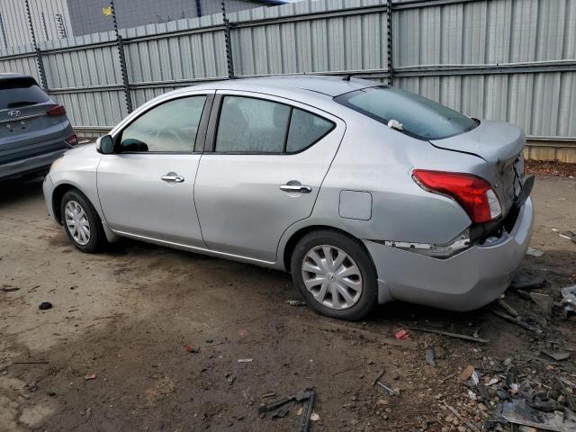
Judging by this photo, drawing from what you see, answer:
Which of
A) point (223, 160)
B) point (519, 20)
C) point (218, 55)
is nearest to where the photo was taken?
point (223, 160)

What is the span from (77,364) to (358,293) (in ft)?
6.13

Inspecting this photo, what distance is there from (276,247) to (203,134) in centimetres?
109

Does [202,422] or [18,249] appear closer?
[202,422]

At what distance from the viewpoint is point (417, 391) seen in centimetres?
293

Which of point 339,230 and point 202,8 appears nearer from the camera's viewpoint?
point 339,230

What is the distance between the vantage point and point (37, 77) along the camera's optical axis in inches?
544

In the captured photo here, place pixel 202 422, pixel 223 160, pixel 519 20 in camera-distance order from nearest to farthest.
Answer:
pixel 202 422
pixel 223 160
pixel 519 20

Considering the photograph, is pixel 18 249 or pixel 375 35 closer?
pixel 18 249

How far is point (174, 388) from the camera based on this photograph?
3092 mm

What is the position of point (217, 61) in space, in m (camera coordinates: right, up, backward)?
(-1.39, 3.03, -10.42)

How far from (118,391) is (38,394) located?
48 cm

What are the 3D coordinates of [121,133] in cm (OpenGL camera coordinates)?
(-148, 73, -472)

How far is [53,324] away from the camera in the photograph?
3928 mm

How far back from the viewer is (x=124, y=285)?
14.9 ft

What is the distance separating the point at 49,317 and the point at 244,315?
151 centimetres

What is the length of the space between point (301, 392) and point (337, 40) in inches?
283

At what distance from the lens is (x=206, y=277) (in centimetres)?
459

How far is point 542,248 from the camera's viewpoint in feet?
15.6

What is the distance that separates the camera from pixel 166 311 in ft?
13.2

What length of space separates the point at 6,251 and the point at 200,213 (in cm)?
277

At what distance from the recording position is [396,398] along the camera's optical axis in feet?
9.48

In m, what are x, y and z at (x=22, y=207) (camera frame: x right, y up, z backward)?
(-3.79, 0.12, -7.56)
